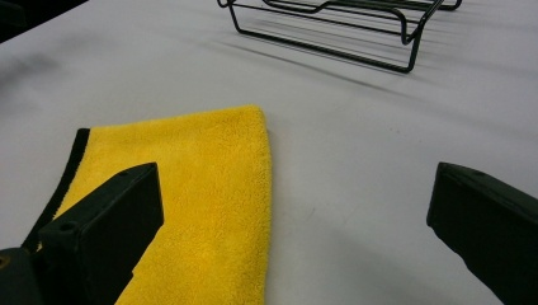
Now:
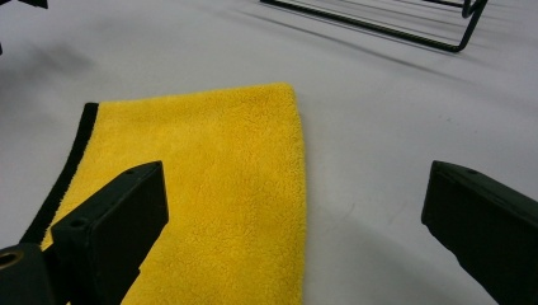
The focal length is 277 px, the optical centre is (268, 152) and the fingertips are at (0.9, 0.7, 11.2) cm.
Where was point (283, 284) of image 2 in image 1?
[245, 277]
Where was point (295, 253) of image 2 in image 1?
[257, 251]
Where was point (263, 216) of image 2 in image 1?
[231, 221]
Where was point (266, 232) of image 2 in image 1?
[233, 234]
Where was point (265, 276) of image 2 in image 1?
[230, 271]
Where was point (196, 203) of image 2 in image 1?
[174, 213]
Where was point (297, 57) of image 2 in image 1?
[269, 82]
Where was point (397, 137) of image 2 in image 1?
[354, 149]
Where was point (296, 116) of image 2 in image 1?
[262, 133]
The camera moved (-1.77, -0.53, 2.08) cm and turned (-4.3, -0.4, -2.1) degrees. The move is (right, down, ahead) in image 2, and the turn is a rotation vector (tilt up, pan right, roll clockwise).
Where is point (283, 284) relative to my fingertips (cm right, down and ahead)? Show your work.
Match in image 1: (245, 277)
Lens distortion: small
Without the rotation = (245, 277) rotated by (4.3, 0.4, 2.1) degrees = (244, 252)
Shift in x = 244 - 283 = -39 px
Pixels from centre = 244 - 268 = -24 px
Depth = (focal length * move right - pixels from centre * move ahead) / shift = (277 * (-1.77) - (-24) * 2.08) / (-39) = (-490.29 - (-49.92)) / (-39) = -440.37 / (-39) = 11.3 cm
Right of the camera = (x - centre x) * depth / focal length = (283 - 268) * 11.3 / 277 = 0.6 cm
Down from the camera = (y - centre y) * depth / focal length = (284 - 152) * 11.3 / 277 = 5.4 cm
From the fingertips = (right, down, depth) - fingertips = (0.6, 5.4, 11.3) - (0.9, 0.7, 11.2) = (-0.3, 4.7, 0.1) cm
Between the fingers? no
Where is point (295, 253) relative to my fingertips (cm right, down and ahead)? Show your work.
Match in image 1: (257, 251)
Lens distortion: small
Without the rotation = (257, 251) rotated by (4.3, 0.4, 2.1) degrees = (256, 228)
Shift in x = 256 - 295 = -39 px
Pixels from centre = 256 - 268 = -12 px
Depth = (focal length * move right - pixels from centre * move ahead) / shift = (277 * (-1.77) - (-12) * 2.08) / (-39) = (-490.29 - (-24.96)) / (-39) = -465.33 / (-39) = 11.9 cm
Right of the camera = (x - centre x) * depth / focal length = (295 - 268) * 11.9 / 277 = 1.2 cm
Down from the camera = (y - centre y) * depth / focal length = (253 - 152) * 11.9 / 277 = 4.3 cm
From the fingertips = (right, down, depth) - fingertips = (1.2, 4.3, 11.9) - (0.9, 0.7, 11.2) = (0.3, 3.6, 0.7) cm
Between the fingers? no
